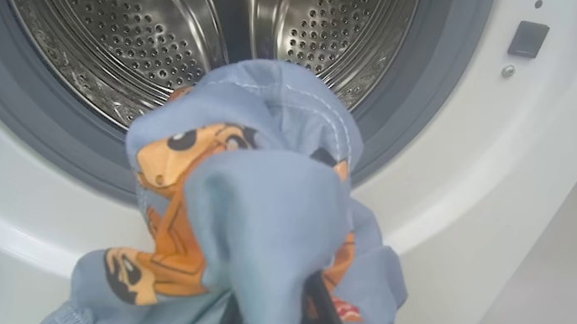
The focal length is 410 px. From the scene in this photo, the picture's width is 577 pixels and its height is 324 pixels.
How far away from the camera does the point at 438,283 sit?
0.399 metres

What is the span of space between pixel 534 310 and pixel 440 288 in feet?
1.430

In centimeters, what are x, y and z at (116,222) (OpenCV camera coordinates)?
(-14.9, 5.3, 35.2)

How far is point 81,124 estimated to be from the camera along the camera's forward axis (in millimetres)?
333

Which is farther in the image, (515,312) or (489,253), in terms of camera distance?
(515,312)

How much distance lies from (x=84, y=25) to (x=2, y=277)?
0.758 ft

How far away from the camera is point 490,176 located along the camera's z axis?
1.103ft

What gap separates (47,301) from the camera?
1.174 feet

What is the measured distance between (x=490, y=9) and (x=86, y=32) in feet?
1.057

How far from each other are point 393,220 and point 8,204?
12.54 inches

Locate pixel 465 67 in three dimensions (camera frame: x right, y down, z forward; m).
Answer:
(0.125, -0.066, 0.302)

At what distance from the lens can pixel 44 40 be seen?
0.347m

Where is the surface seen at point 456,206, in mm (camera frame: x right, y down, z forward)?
(143, 39, 349)

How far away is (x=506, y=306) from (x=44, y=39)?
76.8 centimetres

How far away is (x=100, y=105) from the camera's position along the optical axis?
0.361 m

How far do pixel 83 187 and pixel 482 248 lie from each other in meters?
0.355

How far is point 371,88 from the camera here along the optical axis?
13.34 inches

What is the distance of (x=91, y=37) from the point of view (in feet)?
1.241

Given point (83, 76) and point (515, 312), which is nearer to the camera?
point (83, 76)

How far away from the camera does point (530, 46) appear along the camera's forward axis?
0.296 meters

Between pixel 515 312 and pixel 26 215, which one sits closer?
pixel 26 215
